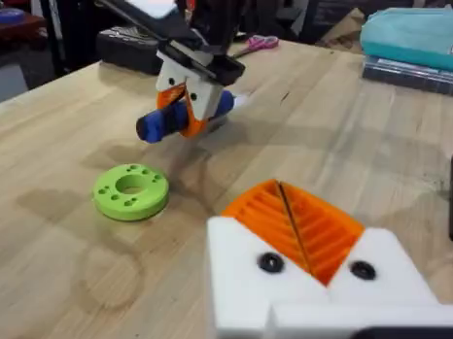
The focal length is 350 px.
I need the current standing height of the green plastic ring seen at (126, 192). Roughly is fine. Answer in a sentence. I'd say 21 millimetres.
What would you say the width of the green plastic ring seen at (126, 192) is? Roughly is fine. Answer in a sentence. I'd say 87 millimetres.
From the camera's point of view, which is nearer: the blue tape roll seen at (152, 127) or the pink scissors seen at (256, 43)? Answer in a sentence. It's the blue tape roll.
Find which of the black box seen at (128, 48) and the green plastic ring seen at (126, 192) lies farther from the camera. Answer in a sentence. The black box, it's more distant.
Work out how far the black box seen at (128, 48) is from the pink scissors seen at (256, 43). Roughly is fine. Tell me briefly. Roughly 339 millimetres.
